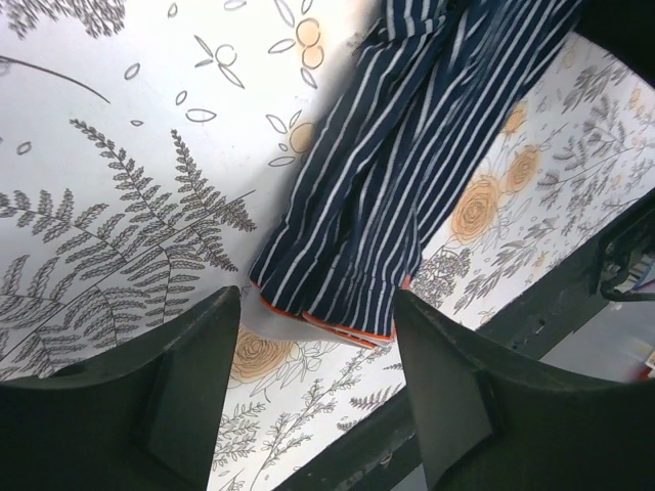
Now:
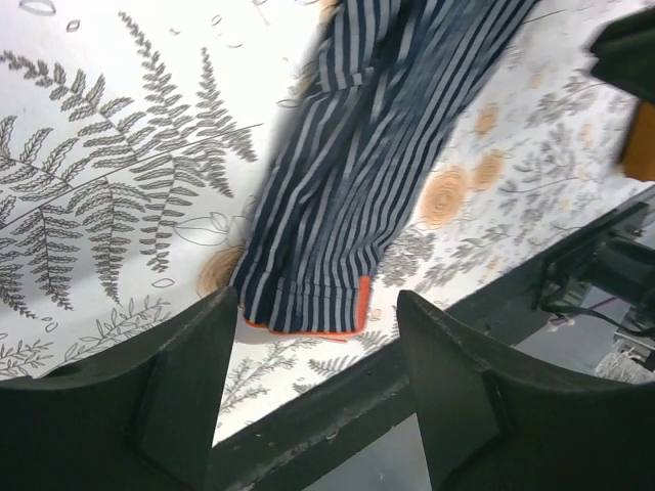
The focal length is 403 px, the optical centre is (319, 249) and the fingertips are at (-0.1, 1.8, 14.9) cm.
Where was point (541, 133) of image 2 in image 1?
[582, 113]
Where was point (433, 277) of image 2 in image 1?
[474, 290]
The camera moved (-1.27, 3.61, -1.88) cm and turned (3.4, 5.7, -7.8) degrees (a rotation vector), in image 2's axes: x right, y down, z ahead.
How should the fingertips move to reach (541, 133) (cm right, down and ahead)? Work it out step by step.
Match in image 1: (582, 113)
Lens distortion: small
Without the rotation = (582, 113) rotated by (-3.4, -5.7, 7.8) degrees = (538, 177)
Shift in y = 177 − 133 = 44 px
Pixels from centre = 177 − 249 = -72 px
Depth = (focal length × move down − pixels from centre × move ahead) ÷ shift = (403 × 3.61 − (-72) × (-1.88)) ÷ 44 = (1454.83 − 135.36) ÷ 44 = 1319.47 ÷ 44 = 30.0 cm
Right of the camera ≈ 16.8 cm
Down from the camera ≈ -8.7 cm
Offset = (right, down, depth) − fingertips = (16.8, -8.7, 30.0) − (-0.1, 1.8, 14.9) = (16.9, -10.5, 15.1) cm
Would the fingertips close on that exact spot? no
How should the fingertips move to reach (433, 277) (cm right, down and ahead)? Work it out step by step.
Match in image 1: (474, 290)
Lens distortion: small
Without the rotation = (474, 290) rotated by (-3.4, -5.7, 7.8) degrees = (422, 330)
Shift in y = 330 − 277 = 53 px
Pixels from centre = 330 − 249 = 81 px
Depth = (focal length × move down − pixels from centre × move ahead) ÷ shift = (403 × 3.61 − 81 × (-1.88)) ÷ 53 = (1454.83 − (-152.28)) ÷ 53 = 1607.11 ÷ 53 = 30.3 cm
Right of the camera = (x − centre x) × depth ÷ focal length = (433 − 319) × 30.3 ÷ 403 = 8.6 cm
Down from the camera = (y − centre y) × depth ÷ focal length = (277 − 249) × 30.3 ÷ 403 = 2.1 cm
Offset = (right, down, depth) − fingertips = (8.6, 2.1, 30.3) − (-0.1, 1.8, 14.9) = (8.7, 0.3, 15.4) cm
Would the fingertips close on that exact spot? no
